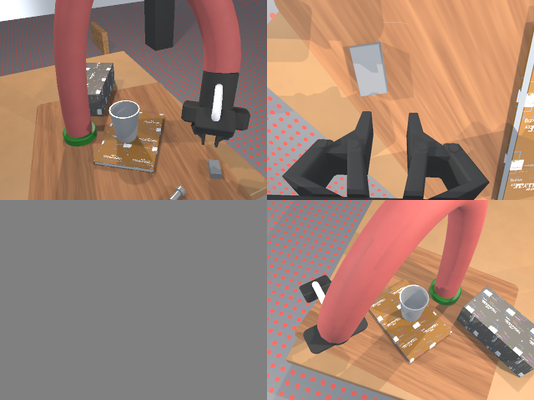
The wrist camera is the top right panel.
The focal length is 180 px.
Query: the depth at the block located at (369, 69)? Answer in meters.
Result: 0.14 m
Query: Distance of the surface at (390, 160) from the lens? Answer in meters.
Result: 0.20 m
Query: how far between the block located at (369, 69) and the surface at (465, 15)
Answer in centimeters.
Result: 9 cm
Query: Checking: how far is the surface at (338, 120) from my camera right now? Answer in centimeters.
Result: 18 cm
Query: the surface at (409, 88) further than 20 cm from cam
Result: no
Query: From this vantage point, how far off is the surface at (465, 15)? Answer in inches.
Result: 6 in
